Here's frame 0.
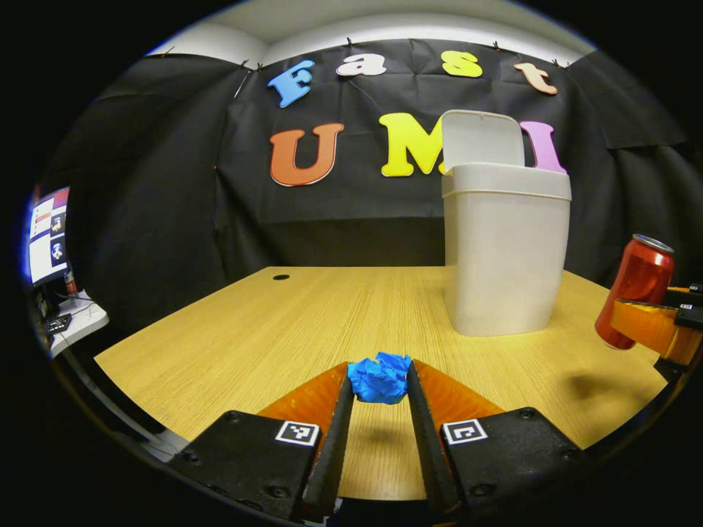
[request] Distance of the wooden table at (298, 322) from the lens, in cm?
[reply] 38.3 centimetres.
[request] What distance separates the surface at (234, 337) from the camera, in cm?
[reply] 33.1 centimetres.
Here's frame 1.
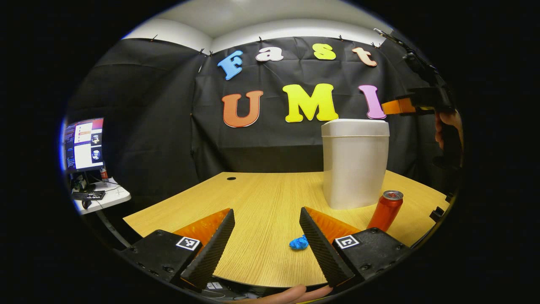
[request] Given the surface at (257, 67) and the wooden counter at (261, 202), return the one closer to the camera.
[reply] The wooden counter at (261, 202).
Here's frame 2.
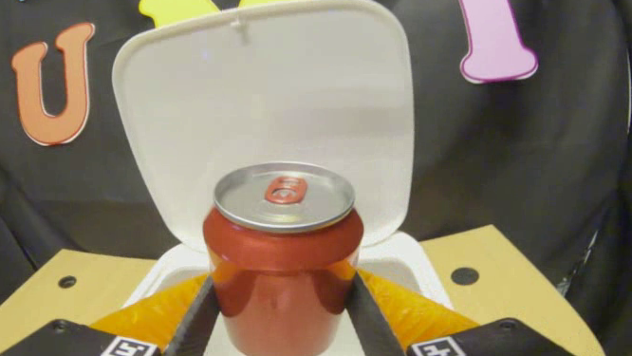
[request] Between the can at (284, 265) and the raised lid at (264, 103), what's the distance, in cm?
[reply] 11.7 centimetres.
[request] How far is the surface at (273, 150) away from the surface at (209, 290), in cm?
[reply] 10.6 centimetres.
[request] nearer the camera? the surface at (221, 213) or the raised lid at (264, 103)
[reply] The surface at (221, 213).
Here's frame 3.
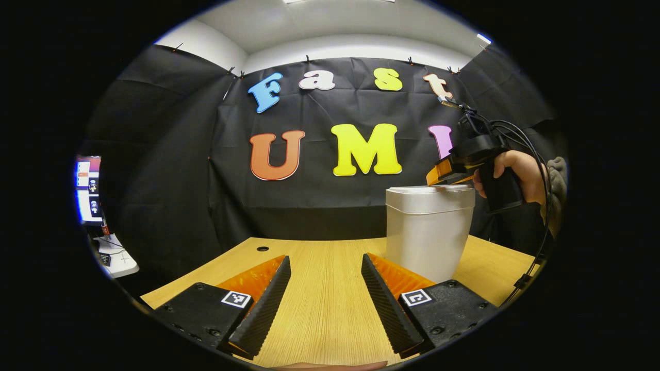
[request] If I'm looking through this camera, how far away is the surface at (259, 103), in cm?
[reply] 71.7 centimetres.
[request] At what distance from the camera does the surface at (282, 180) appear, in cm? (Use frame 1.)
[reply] 60.4 centimetres.
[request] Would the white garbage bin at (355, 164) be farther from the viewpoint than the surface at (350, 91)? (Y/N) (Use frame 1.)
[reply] N.
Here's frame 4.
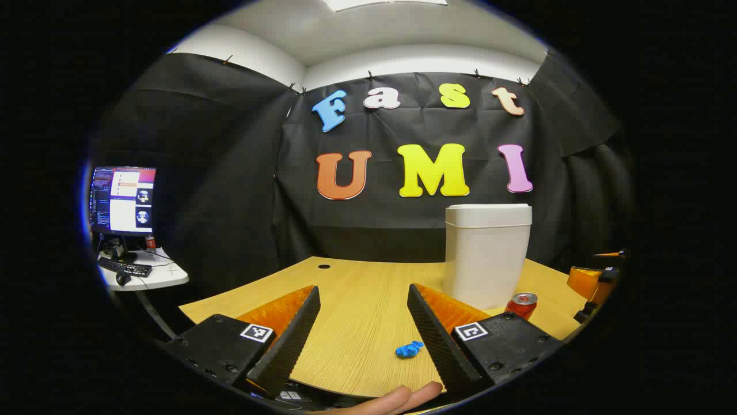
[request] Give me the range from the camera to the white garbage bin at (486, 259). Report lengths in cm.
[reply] 29.0 centimetres.
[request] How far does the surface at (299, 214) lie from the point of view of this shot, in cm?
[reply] 83.5 centimetres.
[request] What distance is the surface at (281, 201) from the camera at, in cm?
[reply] 84.7 centimetres.
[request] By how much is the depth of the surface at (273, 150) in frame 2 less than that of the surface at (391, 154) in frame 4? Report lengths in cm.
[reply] 61.2 centimetres.
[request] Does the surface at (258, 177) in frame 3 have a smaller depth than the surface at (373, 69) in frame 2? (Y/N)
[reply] N.
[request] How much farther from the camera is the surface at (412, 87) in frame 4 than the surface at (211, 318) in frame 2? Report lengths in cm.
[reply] 70.9 centimetres.
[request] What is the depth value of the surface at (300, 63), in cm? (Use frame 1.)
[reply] 70.2 centimetres.
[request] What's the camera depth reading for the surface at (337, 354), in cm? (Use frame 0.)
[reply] 28.9 centimetres.
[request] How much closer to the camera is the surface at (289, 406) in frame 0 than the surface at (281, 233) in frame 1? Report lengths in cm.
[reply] 16.6 centimetres.
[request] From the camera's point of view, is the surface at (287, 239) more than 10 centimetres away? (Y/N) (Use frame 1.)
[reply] Y.
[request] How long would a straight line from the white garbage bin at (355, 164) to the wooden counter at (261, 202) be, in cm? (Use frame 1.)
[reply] 30.2 centimetres.
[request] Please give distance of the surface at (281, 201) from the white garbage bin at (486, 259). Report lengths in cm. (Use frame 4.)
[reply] 87.6 centimetres.
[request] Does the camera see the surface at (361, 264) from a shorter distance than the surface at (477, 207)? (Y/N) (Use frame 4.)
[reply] N.
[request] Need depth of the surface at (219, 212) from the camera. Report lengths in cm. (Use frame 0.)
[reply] 74.5 centimetres.
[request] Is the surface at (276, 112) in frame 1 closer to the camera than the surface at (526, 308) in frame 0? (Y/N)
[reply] N.
